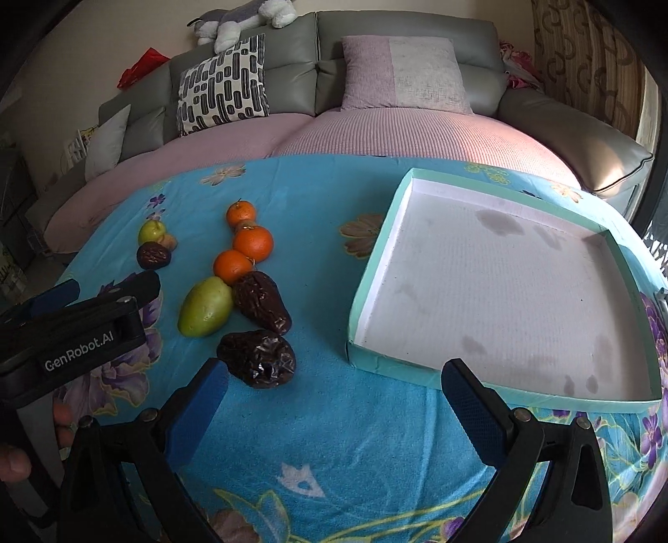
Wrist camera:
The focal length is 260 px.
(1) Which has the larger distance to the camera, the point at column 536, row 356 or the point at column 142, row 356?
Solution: Of the two, the point at column 536, row 356 and the point at column 142, row 356, the farther is the point at column 142, row 356.
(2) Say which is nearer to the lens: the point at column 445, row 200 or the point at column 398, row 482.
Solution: Of the two, the point at column 445, row 200 and the point at column 398, row 482, the one nearest the camera is the point at column 398, row 482.
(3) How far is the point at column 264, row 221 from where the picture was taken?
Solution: From the lens, the point at column 264, row 221 is about 278 mm away.
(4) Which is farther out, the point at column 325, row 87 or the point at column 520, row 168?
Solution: Of the point at column 325, row 87 and the point at column 520, row 168, the one with the larger depth is the point at column 325, row 87.
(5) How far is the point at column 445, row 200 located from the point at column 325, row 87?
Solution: Going straight from the point at column 445, row 200 to the point at column 325, row 87 covers 828 mm.
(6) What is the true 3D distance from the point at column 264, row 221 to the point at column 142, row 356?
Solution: The distance of the point at column 264, row 221 from the point at column 142, row 356 is about 193 mm.
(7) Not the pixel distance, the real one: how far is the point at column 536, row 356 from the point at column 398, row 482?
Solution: The Euclidean distance from the point at column 536, row 356 to the point at column 398, row 482 measures 130 mm.
